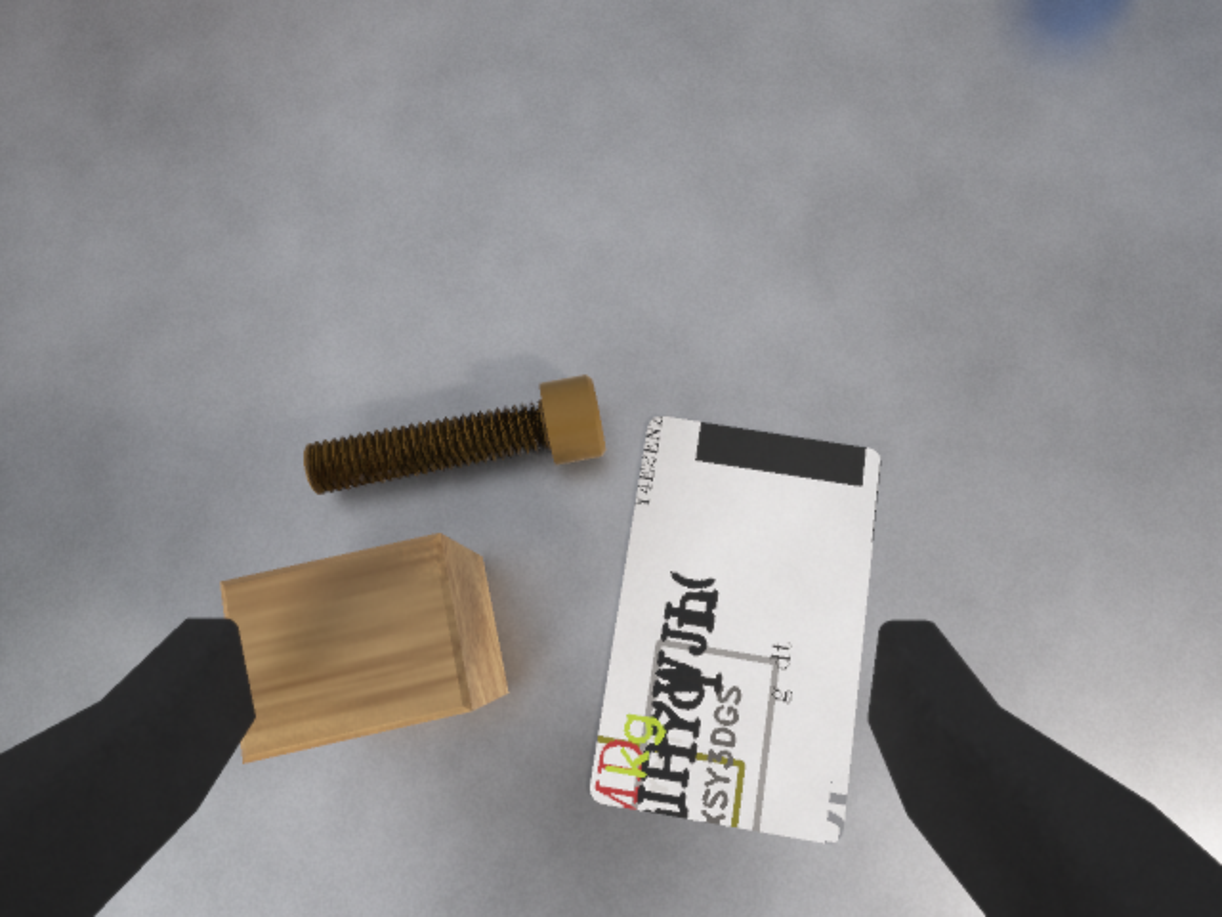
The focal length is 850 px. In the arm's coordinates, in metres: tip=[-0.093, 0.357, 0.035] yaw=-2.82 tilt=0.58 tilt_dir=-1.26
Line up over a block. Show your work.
Block: at (365, 642)
Where the gripper would land: (578, 661)
Error right in the image ≈ -0.033 m
Error up in the image ≈ 0.005 m
Image right, in the arm's axes = (cos(yaw), sin(yaw)) = (cos(-2.82), sin(-2.82)) = (-0.949, -0.316)
Image up, in the arm's axes = (-sin(yaw), cos(yaw)) = (0.316, -0.949)
Move = error right × image right + error up × image up = -0.033 × (-0.949, -0.316) + 0.005 × (0.316, -0.949) = (0.033, 0.006) m
Target = tip + move = (-0.093, 0.357) + (0.033, 0.006) = (-0.060, 0.363) m
Length of the move = √(0.033² + 0.006²) = 0.034 m
Lined up before the move (within 0.02 m)? 0.034 ≥ 0.02, so no
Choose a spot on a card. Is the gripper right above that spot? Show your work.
Card: at (739, 631)
Where the gripper would land: (578, 661)
Error right in the image ≈ 0.036 m
Error up in the image ≈ 0.007 m
Image right, in the arm's axes = (cos(yaw), sin(yaw)) = (cos(-2.82), sin(-2.82)) = (-0.949, -0.316)
Image up, in the arm's axes = (-sin(yaw), cos(yaw)) = (0.316, -0.949)
Move = error right × image right + error up × image up = 0.036 × (-0.949, -0.316) + 0.007 × (0.316, -0.949) = (-0.032, -0.018) m
Target = tip + move = (-0.093, 0.357) + (-0.032, -0.018) = (-0.125, 0.339) m
Length of the move = √((-0.032)² + (-0.018)²) = 0.037 m
Lined up (within 0.02 m)? 0.037 ≥ 0.02, so no
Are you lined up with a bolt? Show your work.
Bolt: at (464, 440)
Where the gripper would land: (578, 661)
Error right in the image ≈ -0.024 m
Error up in the image ≈ 0.047 m
Image right, in the arm's axes = (cos(yaw), sin(yaw)) = (cos(-2.82), sin(-2.82)) = (-0.949, -0.316)
Image up, in the arm's axes = (-sin(yaw), cos(yaw)) = (0.316, -0.949)
Move = error right × image right + error up × image up = -0.024 × (-0.949, -0.316) + 0.047 × (0.316, -0.949) = (0.038, -0.037) m
Target = tip + move = (-0.093, 0.357) + (0.038, -0.037) = (-0.055, 0.320) m
Length of the move = √(0.038² + (-0.037)²) = 0.053 m
Lined up (within 0.02 m)? 0.053 ≥ 0.02, so no
